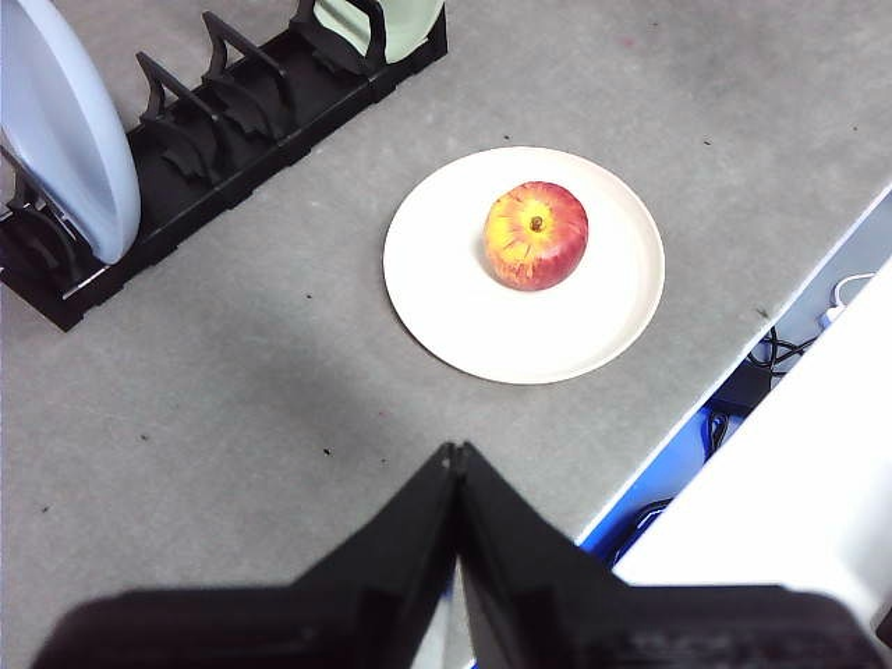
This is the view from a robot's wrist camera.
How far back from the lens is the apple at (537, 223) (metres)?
0.438

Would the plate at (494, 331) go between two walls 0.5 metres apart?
yes

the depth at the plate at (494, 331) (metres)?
0.452

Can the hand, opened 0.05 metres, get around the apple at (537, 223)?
no

